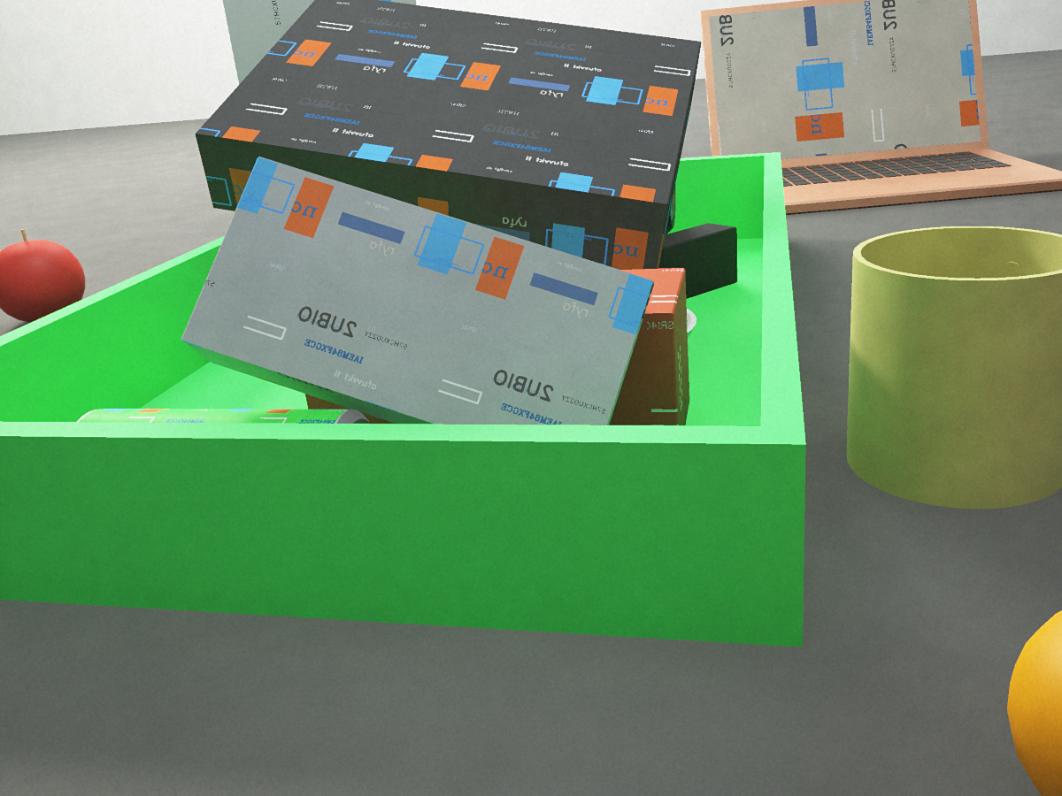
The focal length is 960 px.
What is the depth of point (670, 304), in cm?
43.3
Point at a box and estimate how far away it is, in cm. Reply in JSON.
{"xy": [472, 121], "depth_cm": 61.0}
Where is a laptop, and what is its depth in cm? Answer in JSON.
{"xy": [859, 102], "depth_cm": 112.6}
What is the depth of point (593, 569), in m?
0.327
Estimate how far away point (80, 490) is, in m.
0.365
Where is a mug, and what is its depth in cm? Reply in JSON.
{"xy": [958, 365], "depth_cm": 37.3}
